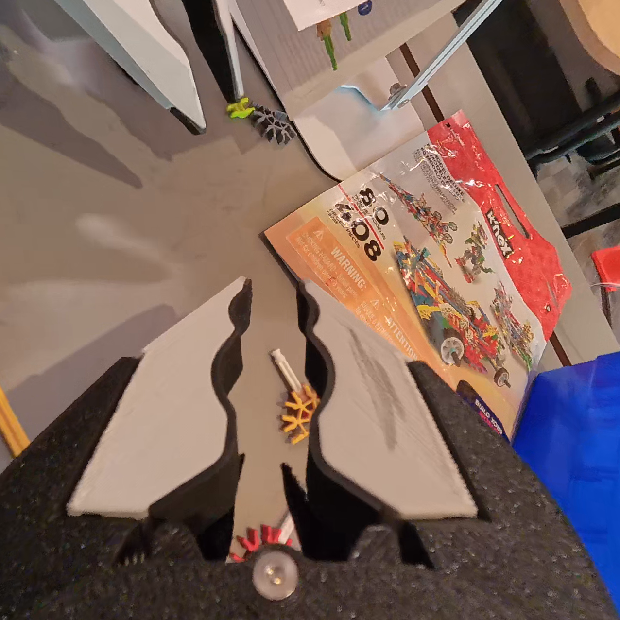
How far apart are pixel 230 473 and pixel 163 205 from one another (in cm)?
17.7

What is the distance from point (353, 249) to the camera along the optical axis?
271mm

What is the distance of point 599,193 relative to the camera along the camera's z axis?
11.145 feet

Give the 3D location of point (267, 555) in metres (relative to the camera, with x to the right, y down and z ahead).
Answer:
(-0.006, 0.035, 0.054)

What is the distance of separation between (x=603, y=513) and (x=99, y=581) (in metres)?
0.290

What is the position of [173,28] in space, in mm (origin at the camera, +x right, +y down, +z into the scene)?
(-89, -177, 250)

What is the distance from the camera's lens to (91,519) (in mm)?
58

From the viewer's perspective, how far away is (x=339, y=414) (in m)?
0.081

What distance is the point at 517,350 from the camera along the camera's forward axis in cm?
37.4

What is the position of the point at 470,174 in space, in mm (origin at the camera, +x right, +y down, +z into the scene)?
(159, -135, 420)

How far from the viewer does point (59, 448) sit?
6.8 centimetres

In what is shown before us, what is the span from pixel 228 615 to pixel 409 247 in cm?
30.7

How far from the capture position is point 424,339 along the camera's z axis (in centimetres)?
28.8

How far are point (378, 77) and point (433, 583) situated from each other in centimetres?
40.5

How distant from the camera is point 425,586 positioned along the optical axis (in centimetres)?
5.0

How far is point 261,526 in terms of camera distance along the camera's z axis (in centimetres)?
18.8
